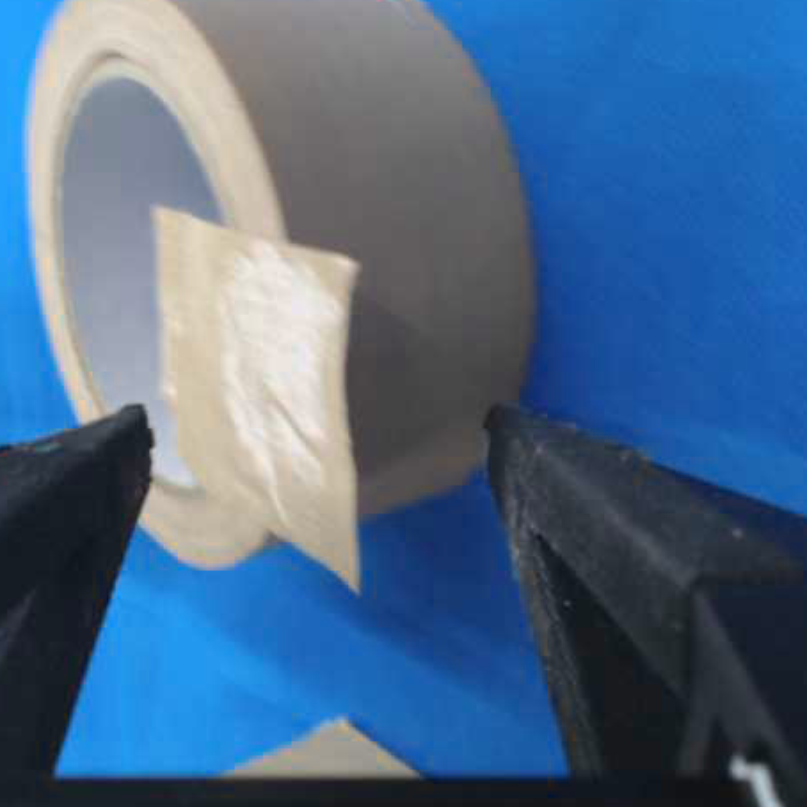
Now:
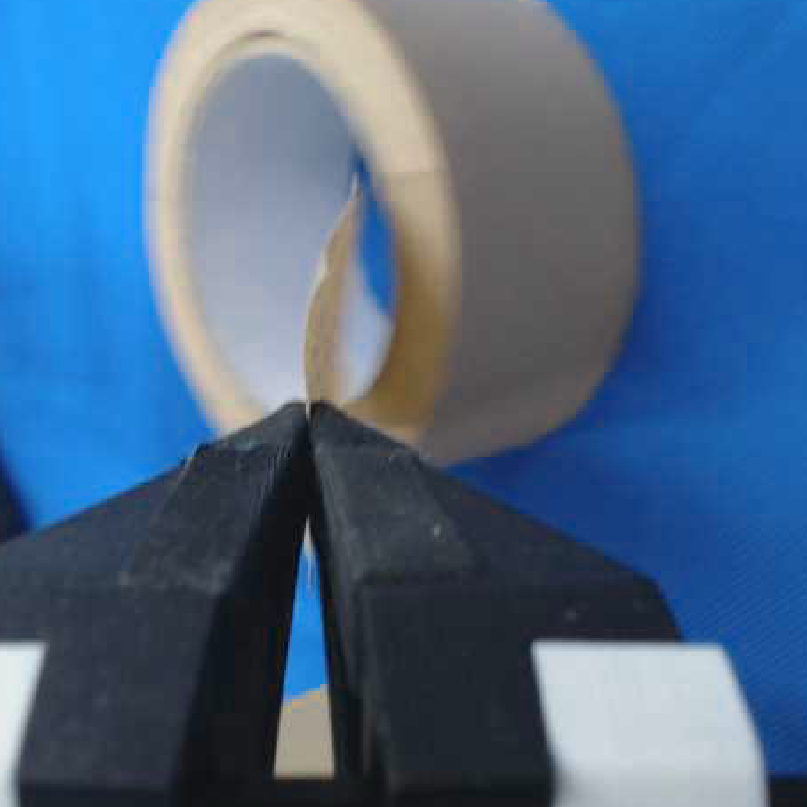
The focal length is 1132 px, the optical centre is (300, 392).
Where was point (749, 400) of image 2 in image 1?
[657, 441]
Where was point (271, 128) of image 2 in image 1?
[150, 155]
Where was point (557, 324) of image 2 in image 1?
[437, 363]
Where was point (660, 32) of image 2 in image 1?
[537, 29]
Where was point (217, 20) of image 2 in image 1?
[68, 42]
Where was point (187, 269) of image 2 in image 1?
[72, 311]
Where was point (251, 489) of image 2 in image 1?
on the gripper
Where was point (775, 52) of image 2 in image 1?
[655, 44]
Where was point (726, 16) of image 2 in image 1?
[601, 7]
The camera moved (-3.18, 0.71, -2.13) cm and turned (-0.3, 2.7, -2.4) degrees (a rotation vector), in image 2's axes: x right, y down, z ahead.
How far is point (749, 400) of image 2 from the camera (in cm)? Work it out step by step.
In image 1: (657, 441)
Lens distortion: small
With the camera's turn undone = (657, 441) rotated by (0.3, -2.7, 2.4) degrees = (597, 448)
Shift in x = 597 − 749 = -152 px
Pixels from centre = 597 − 300 = 297 px
Depth = (focal length × move right − pixels from centre × move ahead) / shift = (1132 × (-3.18) − 297 × (-2.13)) / (-152) = (-3599.76 − (-632.61)) / (-152) = -2967.15 / (-152) = 19.5 cm
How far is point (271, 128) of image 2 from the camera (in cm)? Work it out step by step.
In image 1: (150, 155)
Lens distortion: small
With the camera's turn undone = (150, 155) rotated by (0.3, -2.7, 2.4) degrees = (105, 140)
Shift in x = 105 − 271 = -166 px
Pixels from centre = 105 − 300 = -195 px
Depth = (focal length × move right − pixels from centre × move ahead) / shift = (1132 × (-3.18) − (-195) × (-2.13)) / (-166) = (-3599.76 − 415.35) / (-166) = -4015.11 / (-166) = 24.2 cm
